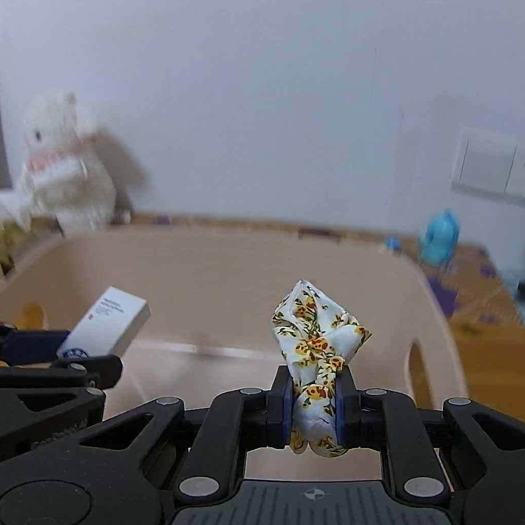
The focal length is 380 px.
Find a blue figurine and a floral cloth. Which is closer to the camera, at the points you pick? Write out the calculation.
Blue figurine: at (439, 241), depth ≈ 49.5 cm
Floral cloth: at (317, 333), depth ≈ 14.8 cm
Depths: 14.8 < 49.5
Closer: floral cloth
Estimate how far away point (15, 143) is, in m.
0.50
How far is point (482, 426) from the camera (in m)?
0.08
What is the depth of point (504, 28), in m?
0.38
